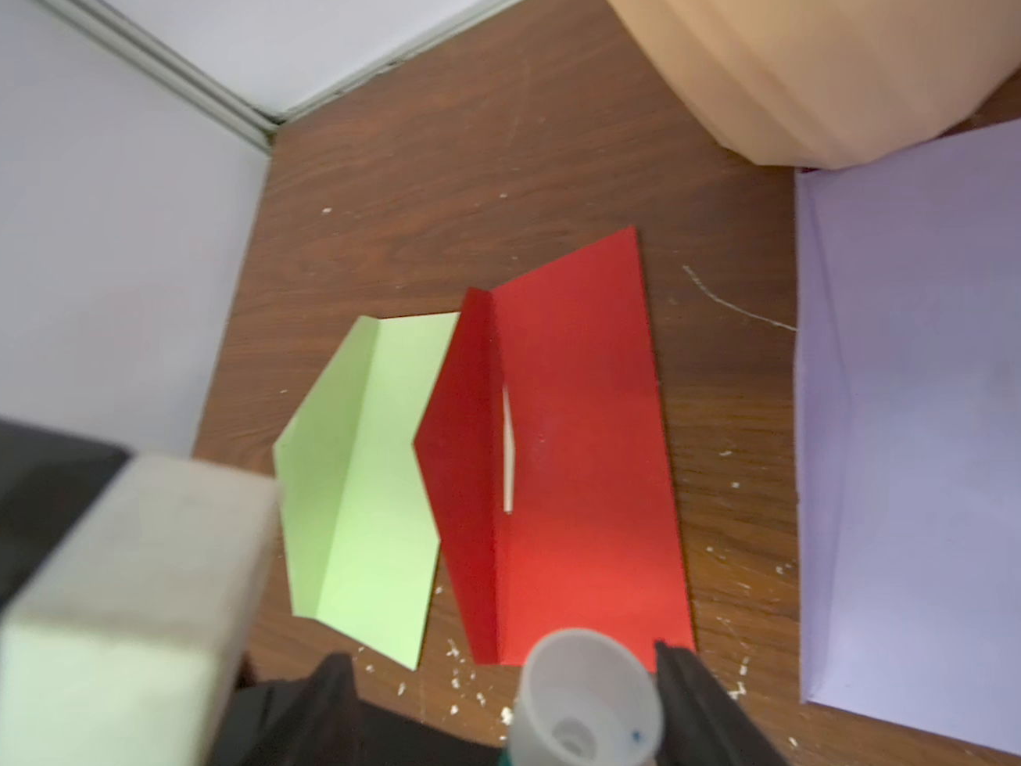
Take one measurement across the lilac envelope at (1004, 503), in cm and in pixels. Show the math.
Real size ≈ 23.1 cm
Edges: (1004, 123), (1004, 751)
Size in pixels = 751 - 123 = 628 px
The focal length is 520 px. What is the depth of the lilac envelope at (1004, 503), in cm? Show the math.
Depth = focal length × real size / size in pixels = 520 × 23.1 / 628 = 19.1 cm
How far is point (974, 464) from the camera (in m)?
0.209
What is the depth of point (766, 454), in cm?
25.8
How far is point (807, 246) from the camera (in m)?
0.257
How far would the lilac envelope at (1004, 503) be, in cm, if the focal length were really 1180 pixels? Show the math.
Depth = focal length × real size / size in pixels = 1180 × 23.1 / 628 = 43.4 cm
